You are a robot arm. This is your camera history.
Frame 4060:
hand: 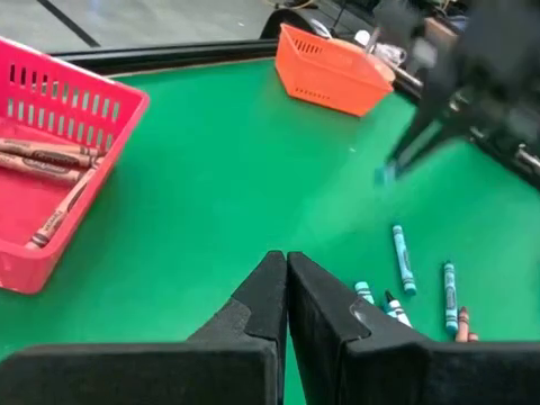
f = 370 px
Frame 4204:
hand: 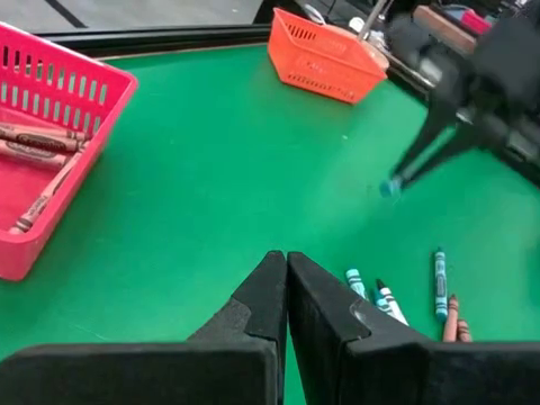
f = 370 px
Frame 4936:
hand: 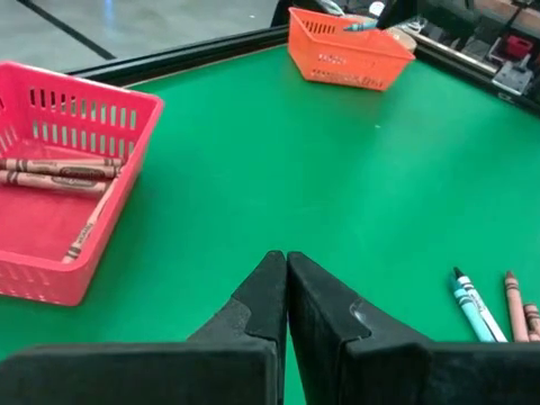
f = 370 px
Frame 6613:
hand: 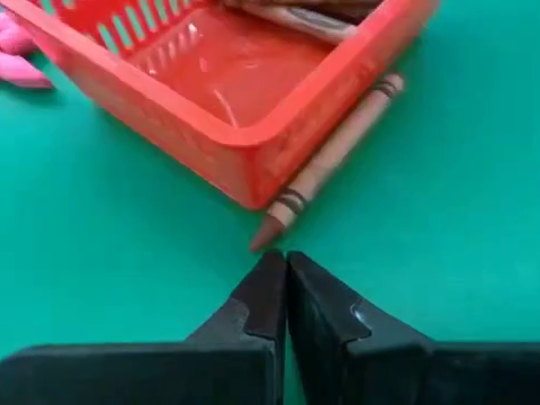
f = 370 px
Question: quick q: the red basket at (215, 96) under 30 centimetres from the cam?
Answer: yes

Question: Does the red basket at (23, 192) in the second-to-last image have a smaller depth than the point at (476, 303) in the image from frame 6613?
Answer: no

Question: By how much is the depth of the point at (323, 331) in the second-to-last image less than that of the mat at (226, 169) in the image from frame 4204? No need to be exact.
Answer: 25 centimetres

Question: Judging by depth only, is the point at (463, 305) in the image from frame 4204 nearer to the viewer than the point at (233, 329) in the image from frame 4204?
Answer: no

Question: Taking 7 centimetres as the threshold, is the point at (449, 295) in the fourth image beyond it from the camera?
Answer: yes

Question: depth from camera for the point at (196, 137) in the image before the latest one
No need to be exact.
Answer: 34 centimetres

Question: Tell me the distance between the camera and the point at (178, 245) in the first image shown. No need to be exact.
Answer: 25 centimetres

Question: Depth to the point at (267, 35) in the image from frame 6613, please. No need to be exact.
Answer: 16 centimetres

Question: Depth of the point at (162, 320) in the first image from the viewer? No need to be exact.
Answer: 21 centimetres

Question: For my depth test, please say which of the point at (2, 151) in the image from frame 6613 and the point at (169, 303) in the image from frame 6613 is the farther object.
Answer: the point at (2, 151) in the image from frame 6613

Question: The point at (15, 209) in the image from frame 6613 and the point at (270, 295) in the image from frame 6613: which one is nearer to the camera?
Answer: the point at (270, 295) in the image from frame 6613

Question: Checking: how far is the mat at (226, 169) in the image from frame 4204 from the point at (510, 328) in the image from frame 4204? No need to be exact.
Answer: 29 centimetres

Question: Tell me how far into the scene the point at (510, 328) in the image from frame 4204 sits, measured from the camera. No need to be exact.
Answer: 33 centimetres

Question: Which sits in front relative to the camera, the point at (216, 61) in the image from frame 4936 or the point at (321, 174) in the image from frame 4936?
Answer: the point at (321, 174) in the image from frame 4936

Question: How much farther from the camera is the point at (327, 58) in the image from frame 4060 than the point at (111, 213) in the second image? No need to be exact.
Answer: 34 centimetres

